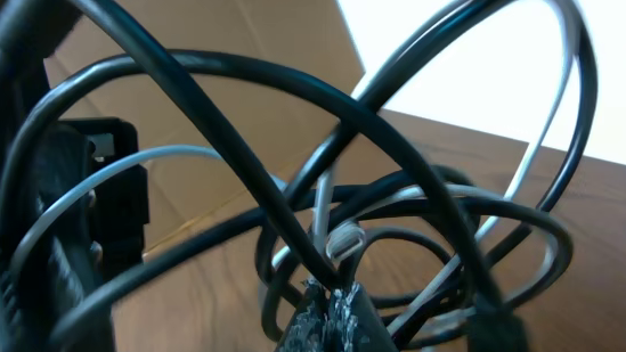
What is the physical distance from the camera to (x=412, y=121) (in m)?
0.885

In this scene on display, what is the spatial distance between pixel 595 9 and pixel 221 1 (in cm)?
70.6

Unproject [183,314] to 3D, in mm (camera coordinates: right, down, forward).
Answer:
(-228, 245, 653)

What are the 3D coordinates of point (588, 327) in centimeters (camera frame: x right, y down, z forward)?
(26.6, 14.6, 34.1)

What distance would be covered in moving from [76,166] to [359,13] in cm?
86.0

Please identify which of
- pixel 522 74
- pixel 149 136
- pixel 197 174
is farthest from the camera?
pixel 197 174

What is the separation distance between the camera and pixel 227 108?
906 millimetres

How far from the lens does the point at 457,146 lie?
706 mm

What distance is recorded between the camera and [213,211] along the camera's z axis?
96.2 cm

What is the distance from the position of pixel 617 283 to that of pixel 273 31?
809 millimetres

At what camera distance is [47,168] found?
0.120 meters

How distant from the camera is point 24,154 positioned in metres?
0.109

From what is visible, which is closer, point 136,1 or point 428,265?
point 428,265

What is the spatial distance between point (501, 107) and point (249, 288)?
1.760 feet

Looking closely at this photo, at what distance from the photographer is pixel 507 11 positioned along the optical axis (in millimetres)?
519

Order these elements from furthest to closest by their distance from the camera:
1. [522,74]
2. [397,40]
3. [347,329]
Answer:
[397,40], [522,74], [347,329]

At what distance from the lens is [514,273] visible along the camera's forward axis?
424 mm

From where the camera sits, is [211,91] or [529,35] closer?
[529,35]

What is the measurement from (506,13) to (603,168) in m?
0.258

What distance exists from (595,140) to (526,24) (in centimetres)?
19.1

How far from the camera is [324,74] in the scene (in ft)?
3.170

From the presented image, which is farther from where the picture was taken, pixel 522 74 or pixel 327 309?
pixel 522 74

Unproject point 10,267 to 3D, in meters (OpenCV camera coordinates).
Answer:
(-0.088, 0.027, 0.110)
